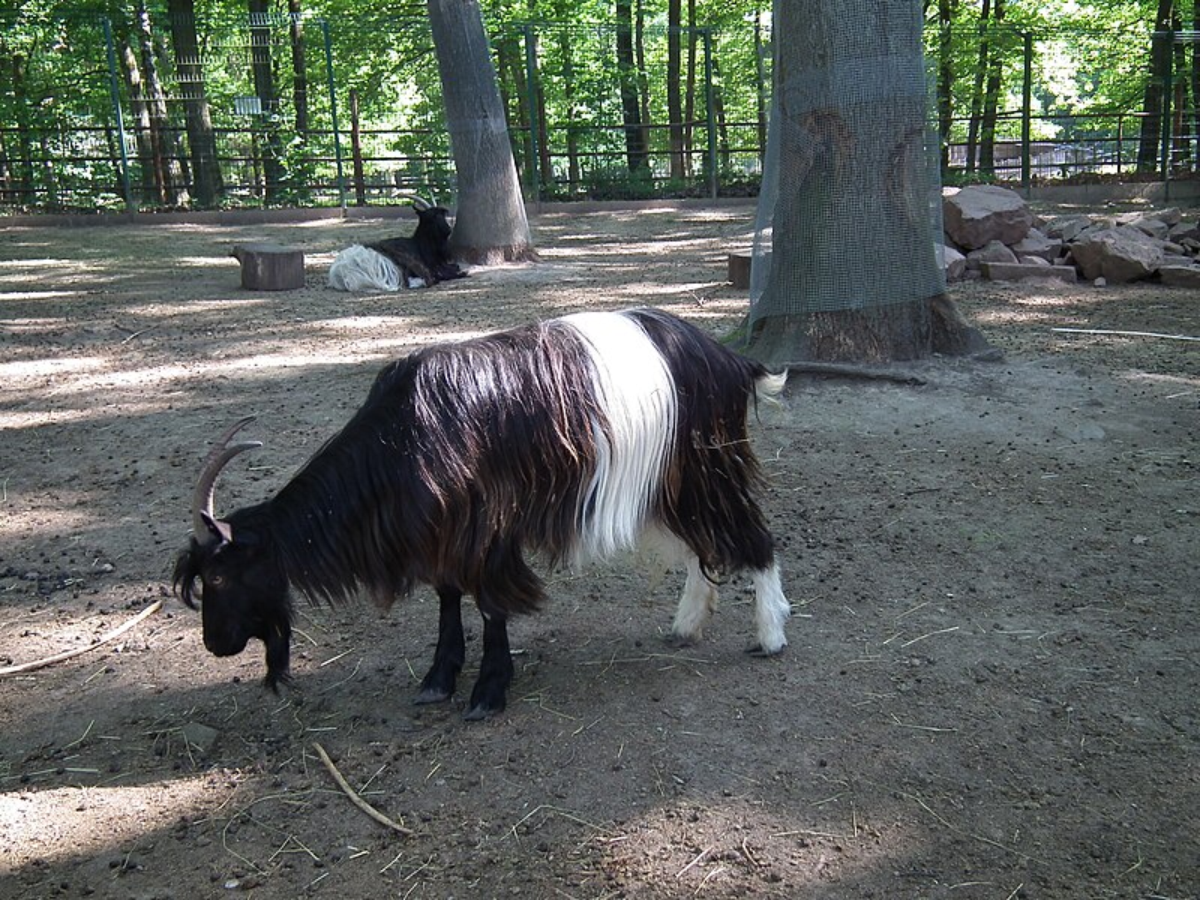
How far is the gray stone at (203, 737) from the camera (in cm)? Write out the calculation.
Edges: (181, 729), (218, 742)
Real size ≈ 11.5 cm
Size in pixels = √((218 - 181)² + (742 - 729)²) = 39 px
Focal length ≈ 1120 px
Distance = focal length × real size / size in pixels = 1120 × 11.5 / 39 = 330.3 cm
